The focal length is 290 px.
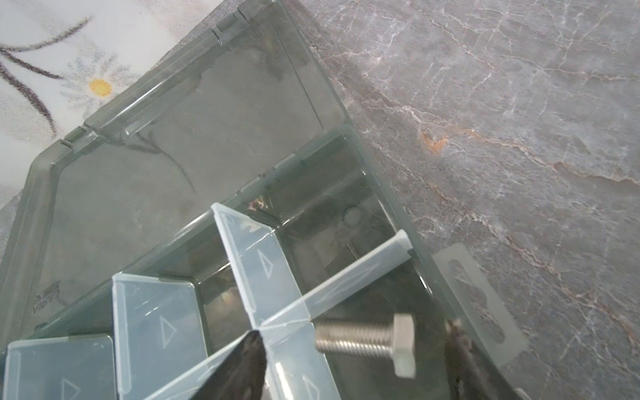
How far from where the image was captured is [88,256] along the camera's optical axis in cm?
27.6

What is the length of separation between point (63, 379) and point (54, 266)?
131 mm

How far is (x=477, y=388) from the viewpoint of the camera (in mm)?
69

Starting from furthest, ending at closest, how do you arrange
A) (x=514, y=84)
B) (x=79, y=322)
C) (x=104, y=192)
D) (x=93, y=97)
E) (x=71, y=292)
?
(x=93, y=97) → (x=104, y=192) → (x=71, y=292) → (x=79, y=322) → (x=514, y=84)

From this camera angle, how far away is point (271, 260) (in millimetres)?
171

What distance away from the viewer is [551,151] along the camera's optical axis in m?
0.149

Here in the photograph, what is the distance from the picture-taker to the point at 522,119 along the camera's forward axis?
0.525 feet

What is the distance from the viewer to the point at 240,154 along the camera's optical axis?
0.795 feet

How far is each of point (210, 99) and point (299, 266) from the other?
17.7cm

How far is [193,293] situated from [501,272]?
192mm

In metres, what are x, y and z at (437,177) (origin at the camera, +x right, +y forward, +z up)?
(0.073, 0.172, 0.013)

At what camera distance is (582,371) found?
122 mm

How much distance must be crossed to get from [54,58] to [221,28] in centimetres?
18.3

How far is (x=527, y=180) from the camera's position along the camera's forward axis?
0.494 feet

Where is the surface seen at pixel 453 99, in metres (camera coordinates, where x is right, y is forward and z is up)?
(0.089, 0.181, 0.063)

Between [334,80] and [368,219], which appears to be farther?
[334,80]
